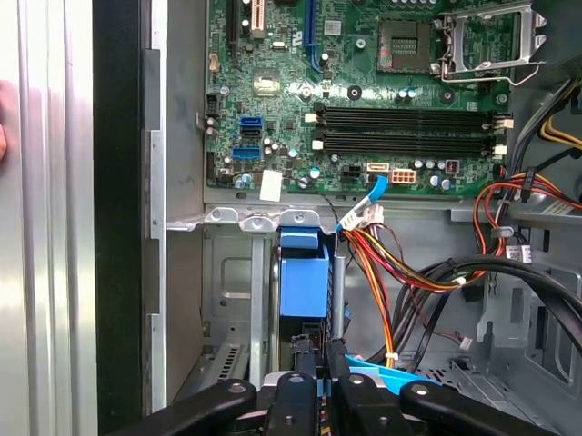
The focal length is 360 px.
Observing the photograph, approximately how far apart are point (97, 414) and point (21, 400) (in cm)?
26.2

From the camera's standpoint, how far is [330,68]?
291 millimetres

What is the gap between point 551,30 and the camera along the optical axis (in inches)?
10.05

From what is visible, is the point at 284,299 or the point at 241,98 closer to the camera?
the point at 284,299

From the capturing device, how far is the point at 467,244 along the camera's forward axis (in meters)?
0.311

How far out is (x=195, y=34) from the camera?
0.867 feet

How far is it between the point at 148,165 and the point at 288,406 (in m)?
0.105

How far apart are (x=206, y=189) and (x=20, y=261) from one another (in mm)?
187

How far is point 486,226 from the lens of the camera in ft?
0.974

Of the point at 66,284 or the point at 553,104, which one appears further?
the point at 66,284

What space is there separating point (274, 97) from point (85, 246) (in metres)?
0.213

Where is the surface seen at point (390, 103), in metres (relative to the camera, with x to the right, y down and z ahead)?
(0.081, -0.097, 0.291)

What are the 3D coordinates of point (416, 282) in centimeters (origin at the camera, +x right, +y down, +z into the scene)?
(8.6, 4.1, 24.6)

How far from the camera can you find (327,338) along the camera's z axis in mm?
169

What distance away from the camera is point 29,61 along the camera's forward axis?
1.019 feet

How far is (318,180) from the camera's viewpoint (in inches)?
11.70

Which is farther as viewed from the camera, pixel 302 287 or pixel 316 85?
pixel 316 85
